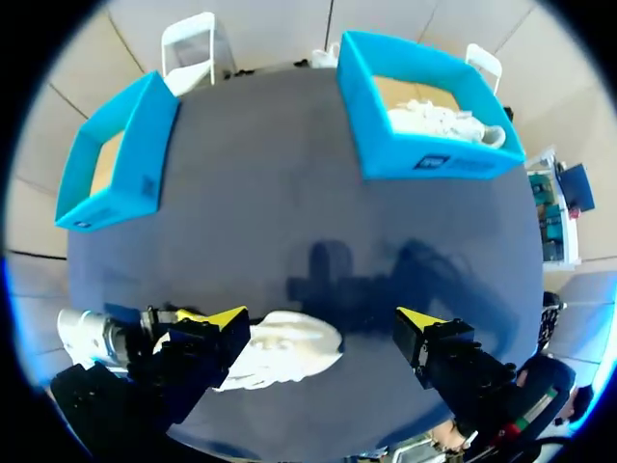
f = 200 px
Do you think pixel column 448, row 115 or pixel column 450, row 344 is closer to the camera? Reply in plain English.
pixel column 450, row 344
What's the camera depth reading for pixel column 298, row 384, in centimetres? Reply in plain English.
About 29.3 centimetres from the camera.
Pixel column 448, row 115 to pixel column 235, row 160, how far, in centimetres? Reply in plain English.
Approximately 41.3 centimetres.
